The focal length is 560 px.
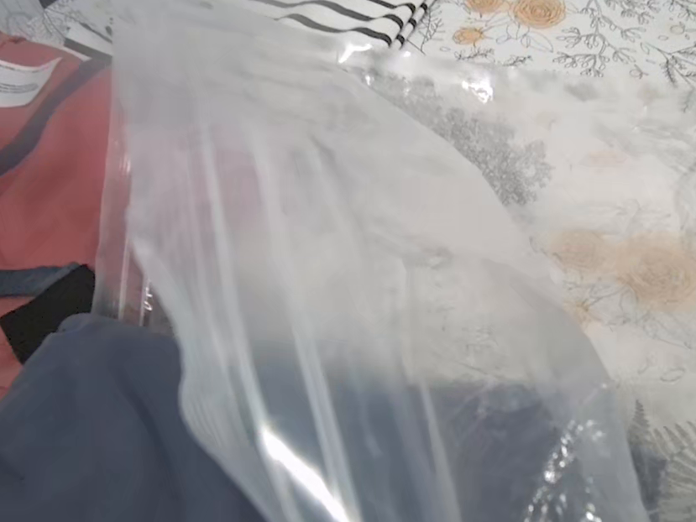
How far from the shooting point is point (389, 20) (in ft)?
1.355

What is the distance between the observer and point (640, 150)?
0.314 metres

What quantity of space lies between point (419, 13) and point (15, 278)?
0.292 m

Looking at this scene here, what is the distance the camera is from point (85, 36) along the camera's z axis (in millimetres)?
420

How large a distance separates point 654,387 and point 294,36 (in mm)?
315

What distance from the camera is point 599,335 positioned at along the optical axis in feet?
0.823

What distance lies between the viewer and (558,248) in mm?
285

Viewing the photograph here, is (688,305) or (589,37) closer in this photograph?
(688,305)

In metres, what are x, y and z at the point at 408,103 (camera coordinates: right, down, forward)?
(0.042, -0.092, 0.372)

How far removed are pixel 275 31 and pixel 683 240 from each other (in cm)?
29.6

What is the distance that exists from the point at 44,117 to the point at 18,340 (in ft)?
0.460

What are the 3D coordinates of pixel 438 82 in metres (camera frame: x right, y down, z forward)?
(0.062, -0.107, 0.379)

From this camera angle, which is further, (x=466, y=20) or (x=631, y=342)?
(x=466, y=20)

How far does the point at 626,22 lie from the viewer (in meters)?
0.384

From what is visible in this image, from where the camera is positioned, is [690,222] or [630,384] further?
[690,222]

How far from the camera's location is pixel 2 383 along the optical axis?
286 mm

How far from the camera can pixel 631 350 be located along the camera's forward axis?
24.3cm
